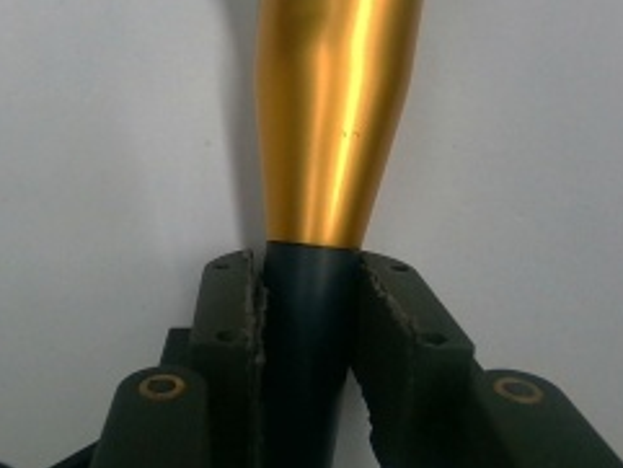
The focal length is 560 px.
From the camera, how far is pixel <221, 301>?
8.0 centimetres.

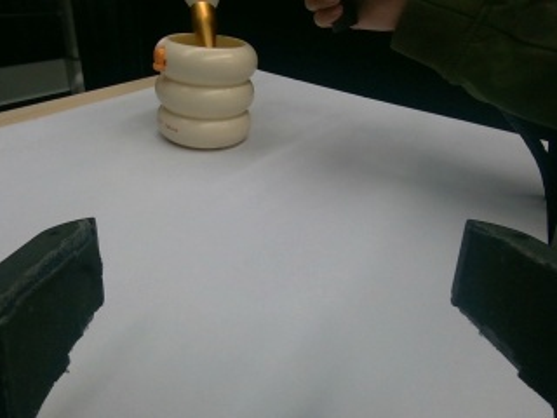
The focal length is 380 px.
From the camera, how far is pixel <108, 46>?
185.3 centimetres.

